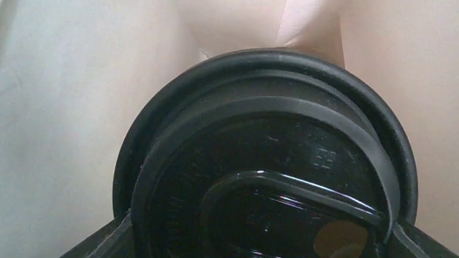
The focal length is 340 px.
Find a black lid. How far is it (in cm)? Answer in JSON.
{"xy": [265, 175], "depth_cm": 8.1}
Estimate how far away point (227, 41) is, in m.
0.298
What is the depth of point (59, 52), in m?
0.210
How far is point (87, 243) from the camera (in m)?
0.073
